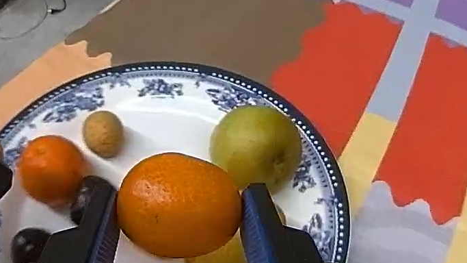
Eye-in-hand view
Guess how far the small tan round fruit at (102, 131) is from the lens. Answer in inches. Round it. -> 10in
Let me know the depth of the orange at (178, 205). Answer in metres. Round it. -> 0.10m
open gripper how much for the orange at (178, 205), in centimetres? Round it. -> 3cm
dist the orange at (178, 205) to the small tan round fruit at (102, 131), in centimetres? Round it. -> 15cm
